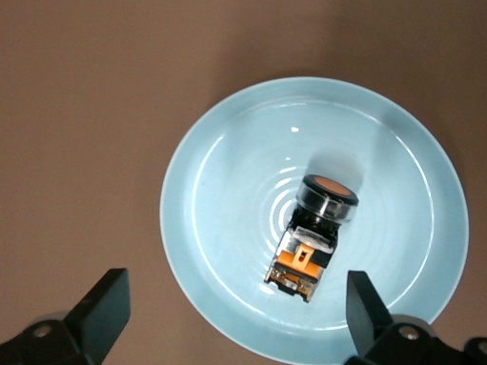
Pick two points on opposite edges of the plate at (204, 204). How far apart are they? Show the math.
Actual size ≈ 18.4 cm
Edge pixels: (177, 281), (446, 154)
Size in the image = √((446 − 177)² + (281 − 154)²) = 297 px
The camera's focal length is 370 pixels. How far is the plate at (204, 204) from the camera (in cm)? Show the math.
Depth = focal length × actual size ÷ size in the image = 370 × 18.4 ÷ 297 = 22.9 cm
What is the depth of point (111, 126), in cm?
25.7
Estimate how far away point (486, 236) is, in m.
0.220
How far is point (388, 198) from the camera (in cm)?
22.5
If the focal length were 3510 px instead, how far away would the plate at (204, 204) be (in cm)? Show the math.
Depth = focal length × actual size ÷ size in the image = 3510 × 18.4 ÷ 297 = 217.5 cm
